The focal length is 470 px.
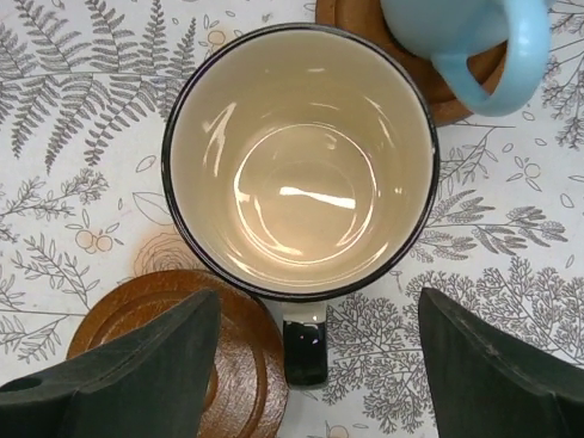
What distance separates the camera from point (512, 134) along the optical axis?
0.792 ft

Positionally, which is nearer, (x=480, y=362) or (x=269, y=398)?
(x=480, y=362)

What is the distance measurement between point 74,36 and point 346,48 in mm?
171

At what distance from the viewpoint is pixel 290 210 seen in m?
0.234

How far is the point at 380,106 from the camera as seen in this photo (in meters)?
0.166

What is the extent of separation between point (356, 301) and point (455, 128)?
0.104m

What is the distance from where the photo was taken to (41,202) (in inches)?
9.81

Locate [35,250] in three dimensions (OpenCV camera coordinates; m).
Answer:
(-0.131, 0.016, 0.247)

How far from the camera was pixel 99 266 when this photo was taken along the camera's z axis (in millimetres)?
245

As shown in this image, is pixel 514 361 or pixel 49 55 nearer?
pixel 514 361

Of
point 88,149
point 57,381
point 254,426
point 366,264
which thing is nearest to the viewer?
point 57,381

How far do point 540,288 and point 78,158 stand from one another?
0.817 feet

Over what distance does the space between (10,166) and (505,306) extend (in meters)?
0.266

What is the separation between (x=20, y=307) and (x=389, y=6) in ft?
0.761

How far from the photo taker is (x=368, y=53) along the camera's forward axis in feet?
0.497

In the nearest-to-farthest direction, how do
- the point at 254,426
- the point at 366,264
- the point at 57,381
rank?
the point at 57,381
the point at 366,264
the point at 254,426

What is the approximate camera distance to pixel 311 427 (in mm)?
233

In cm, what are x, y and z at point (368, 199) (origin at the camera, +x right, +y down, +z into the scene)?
(3.8, -0.9, 23.0)

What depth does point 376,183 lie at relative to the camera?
0.225 metres

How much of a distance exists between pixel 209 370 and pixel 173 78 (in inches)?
6.63

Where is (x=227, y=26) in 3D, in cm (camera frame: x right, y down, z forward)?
(-3.4, -10.1, 25.3)

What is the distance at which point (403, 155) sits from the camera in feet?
0.547

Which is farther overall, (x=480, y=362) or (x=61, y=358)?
(x=61, y=358)
